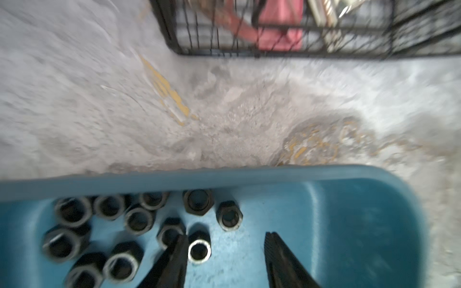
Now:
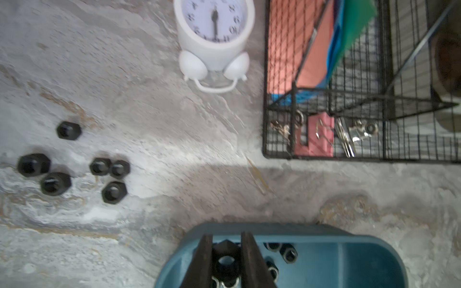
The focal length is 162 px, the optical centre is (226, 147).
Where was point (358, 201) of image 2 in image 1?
[346, 127]
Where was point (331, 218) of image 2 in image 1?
[301, 156]
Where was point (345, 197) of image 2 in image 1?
[325, 122]
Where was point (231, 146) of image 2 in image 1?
[105, 35]
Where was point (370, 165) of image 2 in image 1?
[368, 67]
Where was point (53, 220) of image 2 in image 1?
out of view
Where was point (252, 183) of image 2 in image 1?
[157, 104]
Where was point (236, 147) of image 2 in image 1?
[117, 36]
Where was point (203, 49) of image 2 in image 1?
out of view
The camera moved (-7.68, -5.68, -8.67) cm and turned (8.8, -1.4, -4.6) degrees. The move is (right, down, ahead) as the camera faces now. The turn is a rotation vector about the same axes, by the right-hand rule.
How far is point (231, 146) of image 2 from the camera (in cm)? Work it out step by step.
In image 1: (105, 35)
Lens distortion: small, but non-square pixels can throw off triangulation
Depth ≈ 20.3 cm
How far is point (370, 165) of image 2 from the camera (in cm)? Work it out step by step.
In image 1: (368, 67)
Lens distortion: small, but non-square pixels can throw off triangulation
Depth ≈ 23.1 cm
